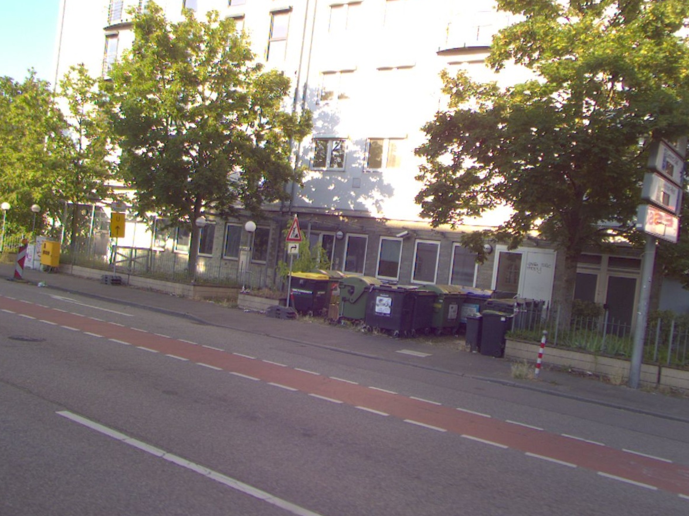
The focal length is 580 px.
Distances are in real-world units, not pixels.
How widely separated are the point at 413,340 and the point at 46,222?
2261 centimetres

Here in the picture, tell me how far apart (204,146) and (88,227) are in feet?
53.4

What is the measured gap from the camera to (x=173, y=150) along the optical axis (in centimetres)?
1894

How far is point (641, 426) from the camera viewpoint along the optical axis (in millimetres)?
8608

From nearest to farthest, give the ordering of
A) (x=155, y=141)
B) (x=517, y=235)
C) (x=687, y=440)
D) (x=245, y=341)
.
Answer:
(x=687, y=440)
(x=245, y=341)
(x=517, y=235)
(x=155, y=141)

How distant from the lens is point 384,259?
22982mm

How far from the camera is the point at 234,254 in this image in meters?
26.8

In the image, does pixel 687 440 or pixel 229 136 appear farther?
pixel 229 136

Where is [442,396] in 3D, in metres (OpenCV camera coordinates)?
(1.49, 2.03, 8.73)

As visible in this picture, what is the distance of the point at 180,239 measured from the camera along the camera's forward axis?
28420 mm

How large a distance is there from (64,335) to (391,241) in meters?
15.0

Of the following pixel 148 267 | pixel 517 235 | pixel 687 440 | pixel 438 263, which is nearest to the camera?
pixel 687 440

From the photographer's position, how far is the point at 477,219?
17.4 m

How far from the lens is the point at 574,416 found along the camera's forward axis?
27.9 feet

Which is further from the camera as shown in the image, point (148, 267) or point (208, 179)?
point (148, 267)

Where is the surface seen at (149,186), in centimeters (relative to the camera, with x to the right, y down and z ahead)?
(-665, -235, 1980)

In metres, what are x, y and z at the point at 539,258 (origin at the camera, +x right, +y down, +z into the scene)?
(6.68, 0.03, 19.94)

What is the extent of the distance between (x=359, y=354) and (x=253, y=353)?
295cm

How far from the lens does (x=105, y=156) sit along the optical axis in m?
25.9

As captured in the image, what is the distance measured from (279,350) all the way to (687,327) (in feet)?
37.5

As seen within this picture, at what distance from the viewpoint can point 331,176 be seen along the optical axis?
24335 millimetres

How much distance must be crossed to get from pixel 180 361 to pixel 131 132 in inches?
494

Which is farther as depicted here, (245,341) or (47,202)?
(47,202)
